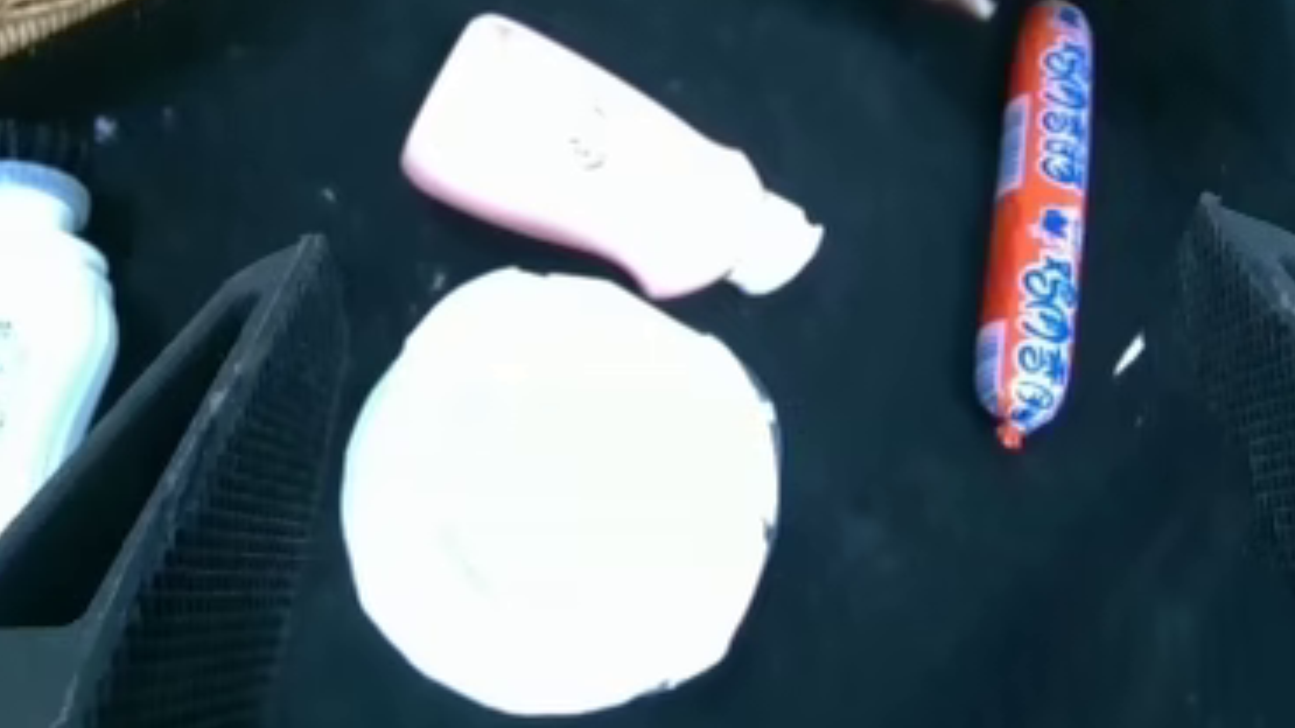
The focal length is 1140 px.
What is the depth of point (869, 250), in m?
0.356
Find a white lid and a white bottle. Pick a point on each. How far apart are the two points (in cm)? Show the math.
White lid: pixel (785, 236), depth: about 32.1 cm
White bottle: pixel (1, 337), depth: about 22.1 cm
Offset in the image plane: about 16.7 cm
Depth offset = 32.1 - 22.1 = 10.0 cm
Straight-line distance = sqrt(offset in the image plane^2 + depth offset^2) = sqrt(16.7^2 + 10.0^2) = 19.5 cm
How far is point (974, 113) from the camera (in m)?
0.396
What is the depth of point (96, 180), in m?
0.277
